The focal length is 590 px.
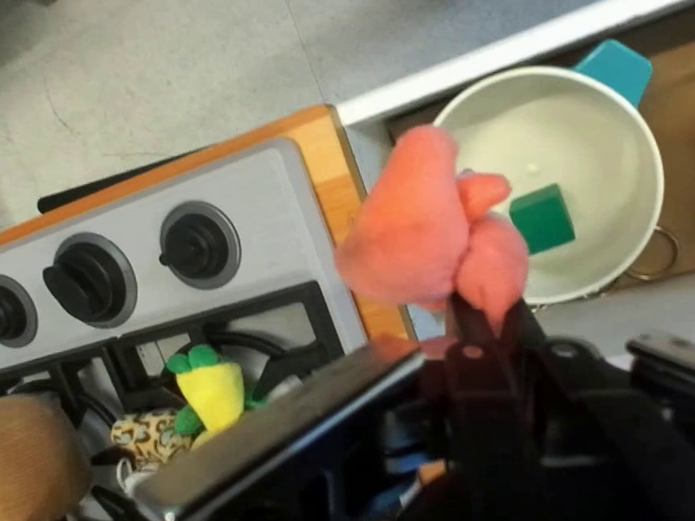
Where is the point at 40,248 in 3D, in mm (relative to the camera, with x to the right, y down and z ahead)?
(-182, -7, 370)

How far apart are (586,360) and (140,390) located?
290 mm

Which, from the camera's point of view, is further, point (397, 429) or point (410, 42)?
point (410, 42)

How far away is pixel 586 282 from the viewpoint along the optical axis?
0.32 metres

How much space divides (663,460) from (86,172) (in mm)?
1167

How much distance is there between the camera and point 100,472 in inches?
14.97

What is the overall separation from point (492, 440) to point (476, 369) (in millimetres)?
25

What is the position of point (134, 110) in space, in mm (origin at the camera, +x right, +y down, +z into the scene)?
(-357, -254, 1037)

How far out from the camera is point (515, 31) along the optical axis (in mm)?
782

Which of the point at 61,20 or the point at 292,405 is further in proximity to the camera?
the point at 61,20

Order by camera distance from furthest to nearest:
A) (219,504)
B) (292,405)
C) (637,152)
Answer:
(637,152), (292,405), (219,504)

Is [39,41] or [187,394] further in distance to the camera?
[39,41]

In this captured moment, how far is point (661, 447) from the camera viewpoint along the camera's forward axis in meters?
0.09

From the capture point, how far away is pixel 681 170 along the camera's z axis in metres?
0.33

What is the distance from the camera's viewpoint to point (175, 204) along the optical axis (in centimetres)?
32.9

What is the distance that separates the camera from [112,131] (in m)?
1.07

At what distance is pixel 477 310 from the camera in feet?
0.49

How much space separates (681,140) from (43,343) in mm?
403

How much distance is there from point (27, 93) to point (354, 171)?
1.02 m

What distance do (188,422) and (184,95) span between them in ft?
2.58

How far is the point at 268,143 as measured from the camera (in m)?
0.31

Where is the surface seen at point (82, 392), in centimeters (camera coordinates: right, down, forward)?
(-16.2, 8.1, 37.8)

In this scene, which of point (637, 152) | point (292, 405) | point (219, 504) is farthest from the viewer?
point (637, 152)
